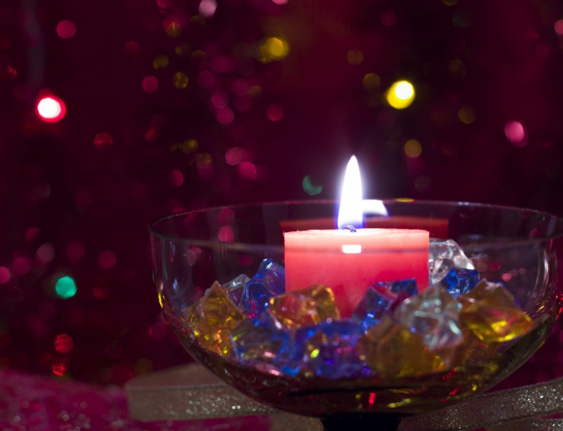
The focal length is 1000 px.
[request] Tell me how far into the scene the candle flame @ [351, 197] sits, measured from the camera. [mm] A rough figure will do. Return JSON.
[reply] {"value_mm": 306}
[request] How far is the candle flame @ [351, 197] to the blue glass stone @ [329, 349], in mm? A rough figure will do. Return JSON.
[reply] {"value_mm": 79}
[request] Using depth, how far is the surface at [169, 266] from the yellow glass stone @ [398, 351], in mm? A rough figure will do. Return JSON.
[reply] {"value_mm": 75}
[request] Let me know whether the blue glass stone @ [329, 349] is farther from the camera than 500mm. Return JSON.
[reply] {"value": false}
